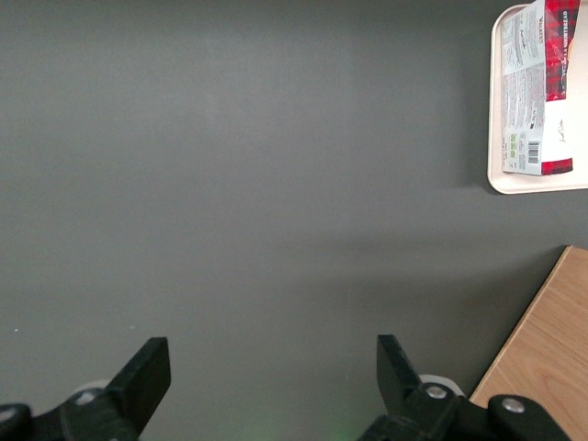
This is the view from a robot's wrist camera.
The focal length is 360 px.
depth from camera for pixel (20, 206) 58.3 cm.
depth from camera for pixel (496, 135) 53.9 cm.
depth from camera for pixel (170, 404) 65.7 cm.
